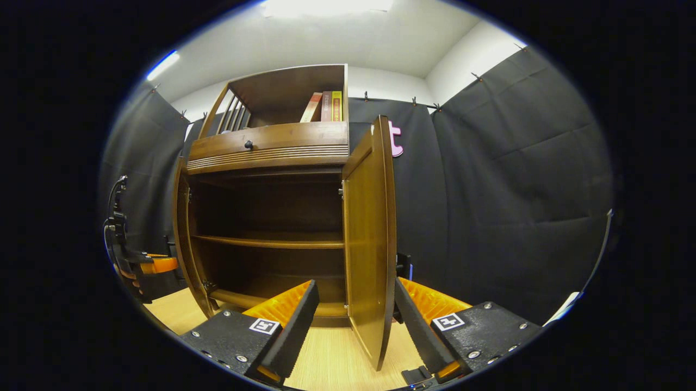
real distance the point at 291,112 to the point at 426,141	0.929 meters
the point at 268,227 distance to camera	0.826 meters
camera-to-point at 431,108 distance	1.210 meters
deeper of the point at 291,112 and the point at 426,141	the point at 426,141
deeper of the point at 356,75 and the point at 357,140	the point at 356,75
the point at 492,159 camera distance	0.674 meters
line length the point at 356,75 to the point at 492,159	2.121 meters
